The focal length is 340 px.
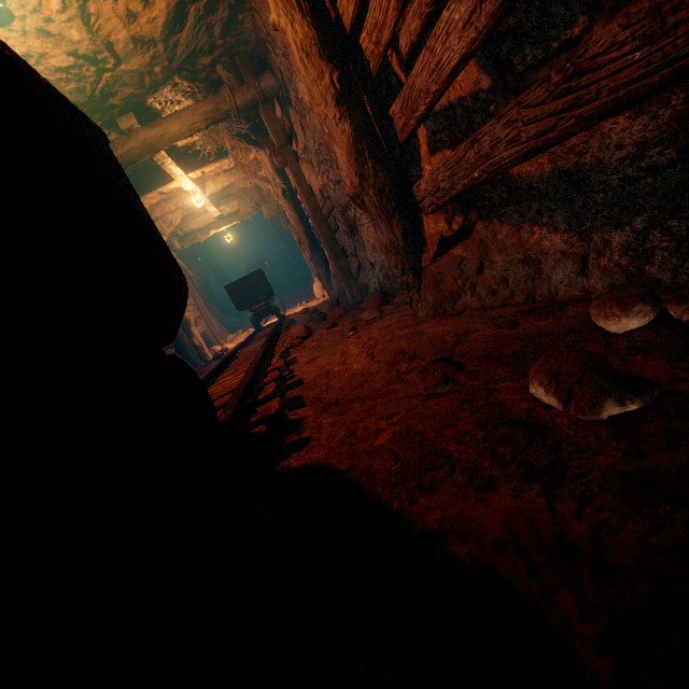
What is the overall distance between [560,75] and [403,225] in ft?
5.03

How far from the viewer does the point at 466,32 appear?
1.53 m

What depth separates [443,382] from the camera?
161 centimetres

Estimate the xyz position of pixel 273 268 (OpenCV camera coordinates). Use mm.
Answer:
(-4282, -4609, 20922)

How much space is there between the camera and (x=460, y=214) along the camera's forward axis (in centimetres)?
244

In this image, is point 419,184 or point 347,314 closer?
point 419,184

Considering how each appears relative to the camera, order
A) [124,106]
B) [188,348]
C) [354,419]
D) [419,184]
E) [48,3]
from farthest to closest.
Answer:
[188,348] > [124,106] > [48,3] > [419,184] > [354,419]

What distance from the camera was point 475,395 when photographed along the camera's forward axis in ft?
4.45

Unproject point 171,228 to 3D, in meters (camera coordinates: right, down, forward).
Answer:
(-5.62, -3.76, 11.20)

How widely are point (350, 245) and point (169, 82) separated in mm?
4157

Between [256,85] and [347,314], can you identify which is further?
[256,85]

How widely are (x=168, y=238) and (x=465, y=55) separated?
12123 millimetres

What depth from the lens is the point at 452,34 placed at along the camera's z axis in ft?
5.28

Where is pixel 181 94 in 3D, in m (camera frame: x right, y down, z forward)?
(-2.86, -4.39, 6.04)

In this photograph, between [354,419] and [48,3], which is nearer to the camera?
[354,419]

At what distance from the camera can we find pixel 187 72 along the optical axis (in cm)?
558

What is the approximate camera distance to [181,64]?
5.20 metres

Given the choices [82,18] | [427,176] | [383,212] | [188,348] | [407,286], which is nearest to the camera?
[427,176]

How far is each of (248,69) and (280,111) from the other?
1817 millimetres

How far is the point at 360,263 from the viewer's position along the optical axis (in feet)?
25.2

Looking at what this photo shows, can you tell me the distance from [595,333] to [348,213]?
511 cm

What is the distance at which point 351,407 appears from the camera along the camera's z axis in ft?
6.77

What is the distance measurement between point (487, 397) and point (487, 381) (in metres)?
0.19
